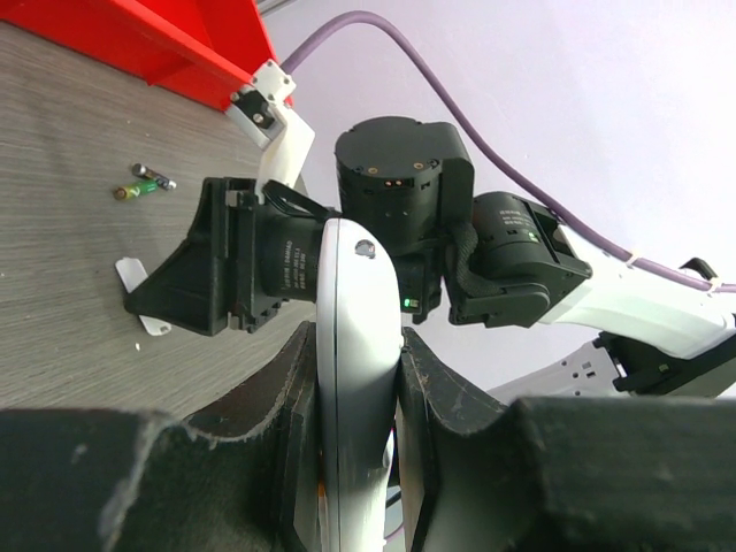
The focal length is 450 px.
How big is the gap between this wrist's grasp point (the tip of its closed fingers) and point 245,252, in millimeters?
145

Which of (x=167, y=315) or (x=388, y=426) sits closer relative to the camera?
(x=388, y=426)

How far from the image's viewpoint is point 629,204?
0.746 meters

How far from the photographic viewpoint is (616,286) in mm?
303

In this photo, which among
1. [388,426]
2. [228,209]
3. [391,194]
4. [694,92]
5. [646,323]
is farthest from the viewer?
[694,92]

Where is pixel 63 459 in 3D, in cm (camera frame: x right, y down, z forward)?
(-2.1, 1.3, 3.1)

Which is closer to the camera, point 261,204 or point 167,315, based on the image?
point 261,204

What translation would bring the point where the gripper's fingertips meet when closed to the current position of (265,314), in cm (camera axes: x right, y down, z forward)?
(-6.7, 0.6, 15.8)

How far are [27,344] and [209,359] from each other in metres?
0.158

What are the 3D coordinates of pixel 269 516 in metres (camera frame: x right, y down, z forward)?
(-0.015, 0.035, 0.066)

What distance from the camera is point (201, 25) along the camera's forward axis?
0.585 m

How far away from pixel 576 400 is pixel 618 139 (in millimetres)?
846

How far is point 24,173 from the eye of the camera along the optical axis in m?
0.275

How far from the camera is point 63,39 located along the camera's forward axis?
12.91 inches

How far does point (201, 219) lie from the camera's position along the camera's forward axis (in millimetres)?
278

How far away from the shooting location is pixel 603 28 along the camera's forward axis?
0.732 metres

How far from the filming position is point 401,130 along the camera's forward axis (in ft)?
0.761

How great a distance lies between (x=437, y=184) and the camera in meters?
0.228

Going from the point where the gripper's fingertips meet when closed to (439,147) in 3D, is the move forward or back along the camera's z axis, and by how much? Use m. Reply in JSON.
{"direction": "forward", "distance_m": 0.074}

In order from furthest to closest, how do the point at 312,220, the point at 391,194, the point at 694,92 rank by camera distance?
the point at 694,92
the point at 312,220
the point at 391,194

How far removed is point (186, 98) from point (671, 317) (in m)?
0.514

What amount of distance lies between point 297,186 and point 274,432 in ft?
2.443

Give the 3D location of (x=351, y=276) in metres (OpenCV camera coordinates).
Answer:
(-0.004, 0.000, 0.106)

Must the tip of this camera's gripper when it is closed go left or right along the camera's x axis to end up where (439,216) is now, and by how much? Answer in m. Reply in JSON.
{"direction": "right", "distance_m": 0.042}

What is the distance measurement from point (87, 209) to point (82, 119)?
0.079 meters

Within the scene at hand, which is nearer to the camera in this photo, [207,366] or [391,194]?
[391,194]

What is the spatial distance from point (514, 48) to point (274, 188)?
65.7cm
